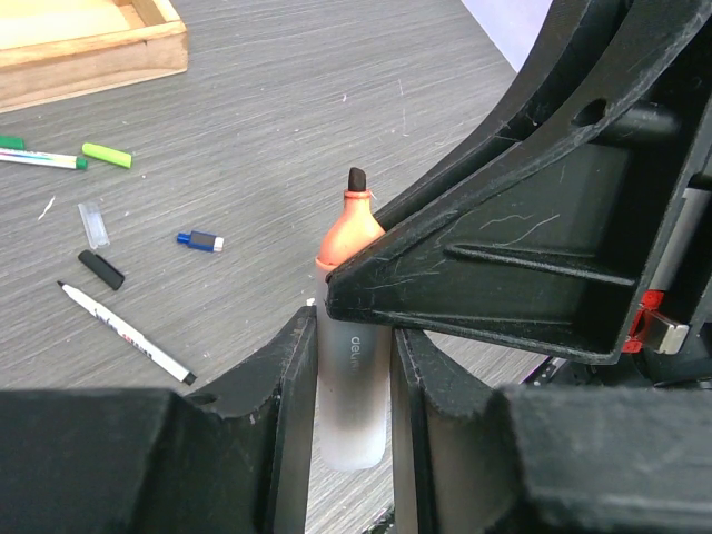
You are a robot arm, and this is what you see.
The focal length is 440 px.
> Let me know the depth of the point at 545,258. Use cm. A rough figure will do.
12
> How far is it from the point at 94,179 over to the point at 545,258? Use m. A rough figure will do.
0.41
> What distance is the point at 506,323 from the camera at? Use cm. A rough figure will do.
13
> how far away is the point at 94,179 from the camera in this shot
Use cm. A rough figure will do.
39
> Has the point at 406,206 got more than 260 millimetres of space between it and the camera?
nope
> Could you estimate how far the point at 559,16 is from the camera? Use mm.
131
